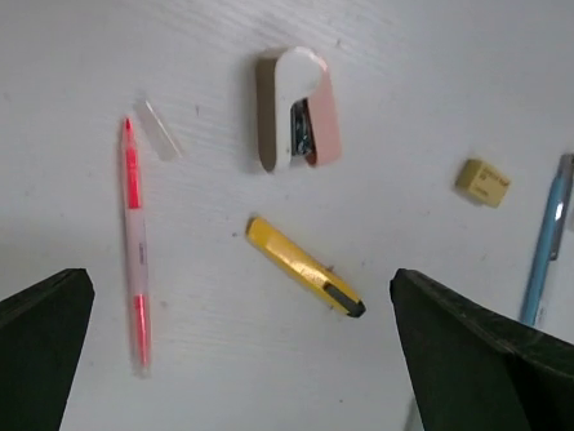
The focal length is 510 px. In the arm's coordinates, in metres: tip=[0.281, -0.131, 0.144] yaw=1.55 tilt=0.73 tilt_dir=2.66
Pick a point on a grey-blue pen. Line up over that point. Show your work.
Grey-blue pen: at (533, 312)
Spot straight below the gripper: (156, 197)
Error right in the image ≈ 0.290 m
Error up in the image ≈ -0.116 m
Image right, in the arm's axes = (cos(yaw), sin(yaw)) = (cos(1.55), sin(1.55)) = (0.021, 1.000)
Image up, in the arm's axes = (-sin(yaw), cos(yaw)) = (-1.000, 0.021)
Move = error right · image right + error up · image up = 0.290 · (0.021, 1.000) + (-0.116) · (-1.000, 0.021) = (0.122, 0.288) m
New position = tip + move = (0.281, -0.131) + (0.122, 0.288) = (0.403, 0.157) m
Distance to move = √(0.122² + 0.288²) = 0.313 m
Lined up already (within 0.02 m)? 0.313 ≥ 0.02, so no
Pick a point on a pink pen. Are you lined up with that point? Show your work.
Pink pen: at (134, 217)
Spot straight below the gripper: (156, 197)
Error right in the image ≈ -0.013 m
Error up in the image ≈ -0.009 m
Image right, in the arm's axes = (cos(yaw), sin(yaw)) = (cos(1.55), sin(1.55)) = (0.021, 1.000)
Image up, in the arm's axes = (-sin(yaw), cos(yaw)) = (-1.000, 0.021)
Move = error right · image right + error up · image up = -0.013 · (0.021, 1.000) + (-0.009) · (-1.000, 0.021) = (0.009, -0.013) m
New position = tip + move = (0.281, -0.131) + (0.009, -0.013) = (0.290, -0.144) m
Distance to move = √(0.009² + (-0.013)²) = 0.016 m
Lined up (within 0.02 m)? 0.016 < 0.02, so yes
